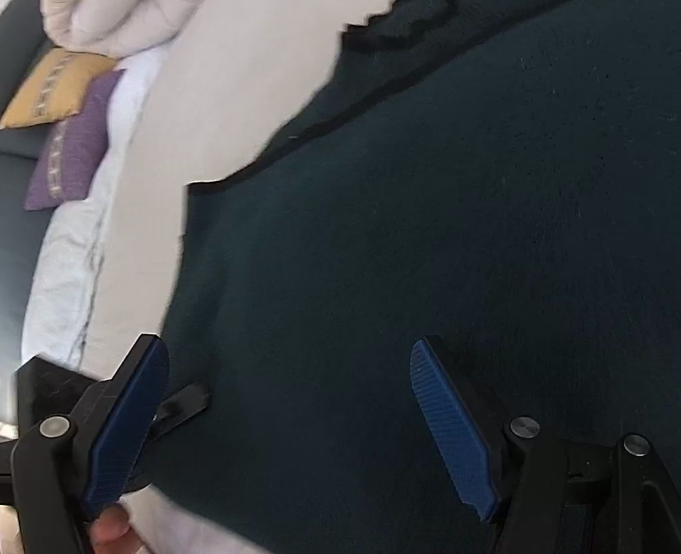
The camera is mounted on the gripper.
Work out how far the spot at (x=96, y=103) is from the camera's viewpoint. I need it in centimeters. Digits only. 97.3
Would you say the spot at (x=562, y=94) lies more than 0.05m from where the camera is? yes
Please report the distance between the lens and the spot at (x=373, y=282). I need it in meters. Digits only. 0.164
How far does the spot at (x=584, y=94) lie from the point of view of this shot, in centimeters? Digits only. 11.3
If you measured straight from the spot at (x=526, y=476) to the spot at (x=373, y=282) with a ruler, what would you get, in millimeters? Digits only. 108
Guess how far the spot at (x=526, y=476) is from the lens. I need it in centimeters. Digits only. 6.5
